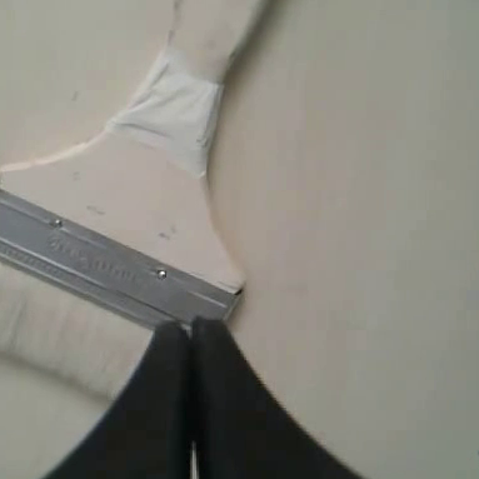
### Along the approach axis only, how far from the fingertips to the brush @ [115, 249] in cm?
9.5 cm

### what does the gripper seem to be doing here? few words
reaching for a wide flat brush

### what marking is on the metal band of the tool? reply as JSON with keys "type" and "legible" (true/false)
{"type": "embossed lettering", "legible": false}

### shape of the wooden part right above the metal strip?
flared, widening toward the metal strip

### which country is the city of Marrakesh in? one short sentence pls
Marrakesh is in Morocco.

